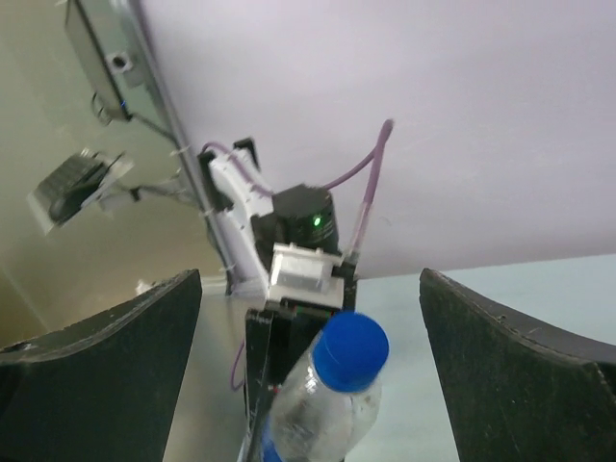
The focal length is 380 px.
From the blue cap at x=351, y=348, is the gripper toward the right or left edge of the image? left
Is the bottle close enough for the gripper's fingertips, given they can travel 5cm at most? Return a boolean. false
